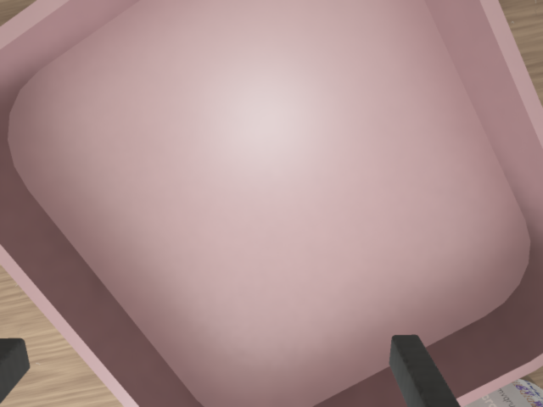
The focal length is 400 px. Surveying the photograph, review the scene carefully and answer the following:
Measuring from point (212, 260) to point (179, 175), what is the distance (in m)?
0.050

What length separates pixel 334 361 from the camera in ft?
0.774

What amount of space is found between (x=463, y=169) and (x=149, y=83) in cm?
16.6

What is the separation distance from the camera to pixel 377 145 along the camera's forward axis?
20.3 centimetres

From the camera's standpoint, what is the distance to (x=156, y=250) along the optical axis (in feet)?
0.705

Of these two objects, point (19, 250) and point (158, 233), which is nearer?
point (19, 250)

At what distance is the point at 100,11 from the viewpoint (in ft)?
0.556

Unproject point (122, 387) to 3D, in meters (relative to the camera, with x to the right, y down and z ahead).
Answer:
(-0.071, 0.088, 0.189)

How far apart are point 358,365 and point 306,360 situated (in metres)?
0.031

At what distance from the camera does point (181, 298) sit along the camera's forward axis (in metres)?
0.222

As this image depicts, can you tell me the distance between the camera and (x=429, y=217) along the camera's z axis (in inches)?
8.44

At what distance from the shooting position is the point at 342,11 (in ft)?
0.612

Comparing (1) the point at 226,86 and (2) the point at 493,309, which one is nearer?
(1) the point at 226,86

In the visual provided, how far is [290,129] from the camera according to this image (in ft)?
0.656

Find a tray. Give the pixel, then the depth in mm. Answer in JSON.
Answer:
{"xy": [274, 194], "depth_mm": 209}

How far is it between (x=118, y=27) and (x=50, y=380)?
0.205 m

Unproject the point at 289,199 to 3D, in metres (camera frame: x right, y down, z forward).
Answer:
(0.010, -0.002, 0.210)

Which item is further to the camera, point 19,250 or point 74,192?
point 74,192
